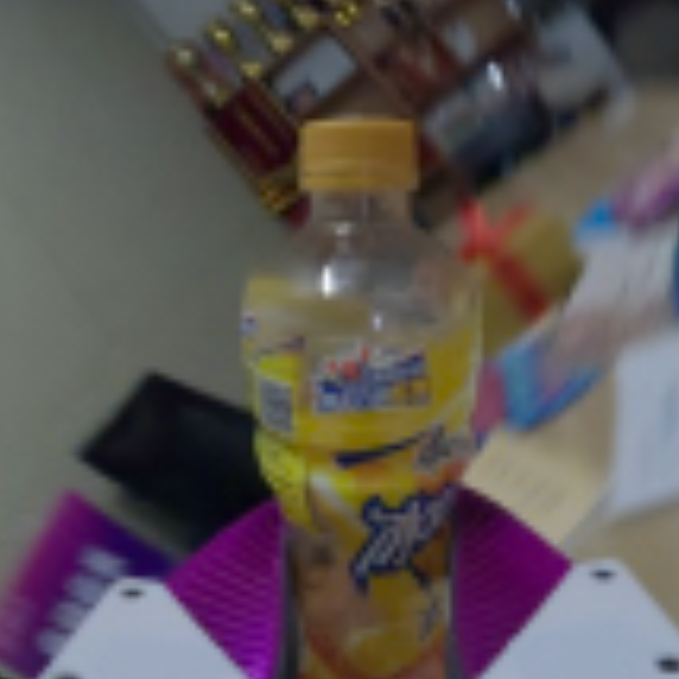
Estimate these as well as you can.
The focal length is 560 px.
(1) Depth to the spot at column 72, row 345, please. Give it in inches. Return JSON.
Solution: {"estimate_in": 61.7}
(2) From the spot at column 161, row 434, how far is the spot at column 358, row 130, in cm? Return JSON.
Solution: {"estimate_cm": 132.6}
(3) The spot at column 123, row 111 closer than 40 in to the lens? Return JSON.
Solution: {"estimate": false}
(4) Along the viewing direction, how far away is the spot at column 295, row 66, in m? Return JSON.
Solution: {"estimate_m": 2.616}
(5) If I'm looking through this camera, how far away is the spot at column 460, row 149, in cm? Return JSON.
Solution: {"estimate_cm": 241.1}
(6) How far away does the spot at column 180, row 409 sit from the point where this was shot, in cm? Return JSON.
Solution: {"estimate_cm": 138.3}
